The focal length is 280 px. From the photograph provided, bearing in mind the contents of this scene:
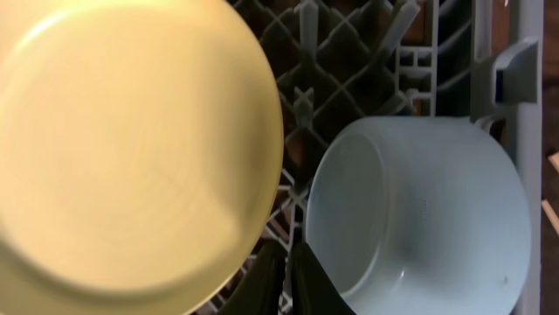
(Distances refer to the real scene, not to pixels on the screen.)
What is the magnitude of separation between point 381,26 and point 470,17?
0.067 m

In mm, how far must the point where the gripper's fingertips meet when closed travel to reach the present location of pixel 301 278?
27

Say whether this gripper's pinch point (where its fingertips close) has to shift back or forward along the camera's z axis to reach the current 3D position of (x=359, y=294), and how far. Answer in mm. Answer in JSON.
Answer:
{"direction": "forward", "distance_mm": 21}

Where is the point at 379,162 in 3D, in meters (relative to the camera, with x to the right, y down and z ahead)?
(0.041, 0.002, 0.120)

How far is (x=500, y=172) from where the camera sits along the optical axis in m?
0.110

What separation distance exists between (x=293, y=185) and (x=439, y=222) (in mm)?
134

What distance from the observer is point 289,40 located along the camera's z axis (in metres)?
0.232

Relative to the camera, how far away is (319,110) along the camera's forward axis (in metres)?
0.229

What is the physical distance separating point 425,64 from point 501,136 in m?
0.099

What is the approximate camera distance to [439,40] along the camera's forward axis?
0.219 meters

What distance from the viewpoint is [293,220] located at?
224mm

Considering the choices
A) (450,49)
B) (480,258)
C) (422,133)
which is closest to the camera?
(480,258)

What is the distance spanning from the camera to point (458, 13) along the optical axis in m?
0.202

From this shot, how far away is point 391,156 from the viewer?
0.117 m

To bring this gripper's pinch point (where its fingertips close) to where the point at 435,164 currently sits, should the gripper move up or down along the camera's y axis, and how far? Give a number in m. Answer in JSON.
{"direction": "up", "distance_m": 0.031}

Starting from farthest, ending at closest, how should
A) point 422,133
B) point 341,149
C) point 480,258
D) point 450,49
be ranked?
point 450,49, point 341,149, point 422,133, point 480,258

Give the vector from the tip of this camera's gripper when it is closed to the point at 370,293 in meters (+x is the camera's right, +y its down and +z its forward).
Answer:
(0.036, 0.020, 0.016)

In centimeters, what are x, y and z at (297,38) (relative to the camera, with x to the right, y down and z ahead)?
(1.3, -9.7, 23.1)

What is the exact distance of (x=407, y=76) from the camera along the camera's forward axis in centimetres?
22.3

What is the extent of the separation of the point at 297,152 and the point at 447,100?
12.0 centimetres

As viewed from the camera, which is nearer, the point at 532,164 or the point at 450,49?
the point at 532,164

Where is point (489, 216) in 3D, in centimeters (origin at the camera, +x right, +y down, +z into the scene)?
(7.7, 2.2, 10.3)

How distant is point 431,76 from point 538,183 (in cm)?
11.7

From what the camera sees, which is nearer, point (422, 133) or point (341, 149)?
point (422, 133)

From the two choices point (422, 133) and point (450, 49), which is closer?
point (422, 133)

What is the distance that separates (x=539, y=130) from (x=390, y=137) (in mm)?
75

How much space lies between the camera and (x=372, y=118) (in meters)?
0.147
